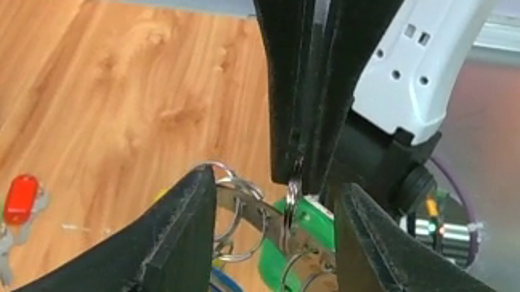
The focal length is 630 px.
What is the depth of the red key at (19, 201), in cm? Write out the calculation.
Actual size: about 4.6 cm
Opposite edges: (12, 225), (28, 175)
Size in the image = sqrt((28 - 12)^2 + (225 - 175)^2) = 52 px
Distance from the camera = focal length * actual size / size in the image = 630 * 4.6 / 52 = 55.7 cm
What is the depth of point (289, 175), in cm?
15.6
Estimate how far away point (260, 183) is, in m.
0.57
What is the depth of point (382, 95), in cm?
41.9
